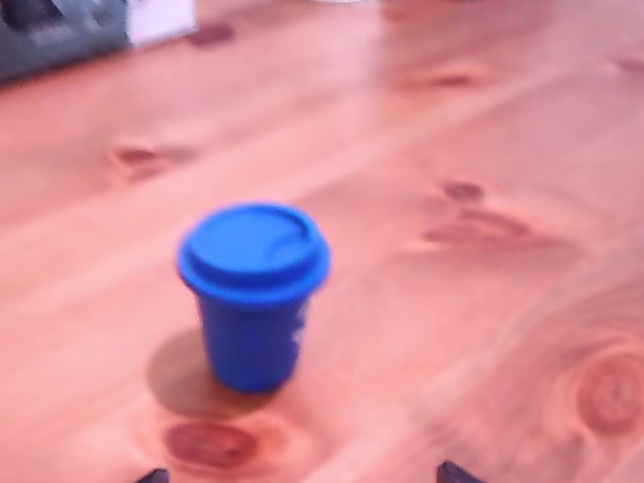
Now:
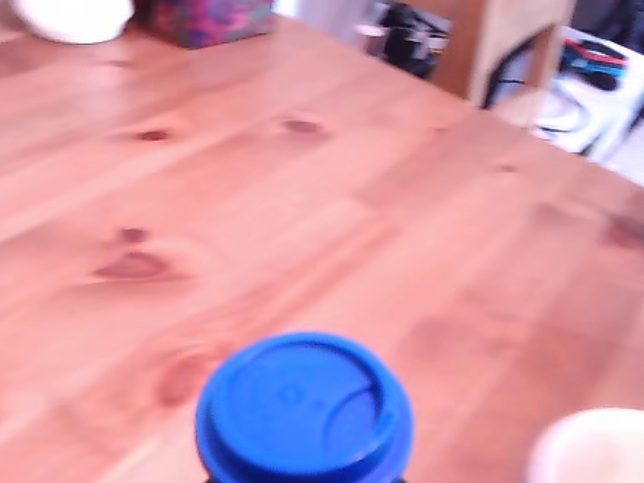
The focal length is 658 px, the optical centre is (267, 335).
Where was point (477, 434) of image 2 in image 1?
out of view
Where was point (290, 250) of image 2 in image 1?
out of view
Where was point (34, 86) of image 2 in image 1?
[295, 38]
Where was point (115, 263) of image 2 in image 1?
[449, 225]
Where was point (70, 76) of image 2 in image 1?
[334, 27]
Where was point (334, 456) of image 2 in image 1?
moved
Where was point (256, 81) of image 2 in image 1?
[561, 24]
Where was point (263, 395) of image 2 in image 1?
moved
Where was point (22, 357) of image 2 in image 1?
[356, 348]
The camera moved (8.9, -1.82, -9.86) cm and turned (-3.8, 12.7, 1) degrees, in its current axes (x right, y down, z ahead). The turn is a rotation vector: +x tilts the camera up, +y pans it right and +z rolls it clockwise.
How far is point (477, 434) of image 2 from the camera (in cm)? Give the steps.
Same point in image 1: out of view, so can't triangulate
Depth by eye ≈ 30.1 cm
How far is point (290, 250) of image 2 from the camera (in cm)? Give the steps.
Same point in image 1: out of view, so can't triangulate
Depth by eye ≈ 36.9 cm
